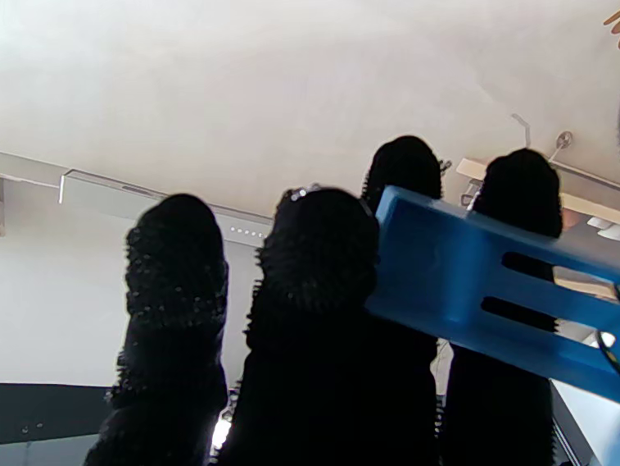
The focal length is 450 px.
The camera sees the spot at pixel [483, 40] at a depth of 60.7cm.
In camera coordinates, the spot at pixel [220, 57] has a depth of 59.8cm.
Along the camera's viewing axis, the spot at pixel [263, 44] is 59.1cm out.
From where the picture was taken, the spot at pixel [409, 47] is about 60.6cm away.
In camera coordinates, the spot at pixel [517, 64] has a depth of 63.1cm.
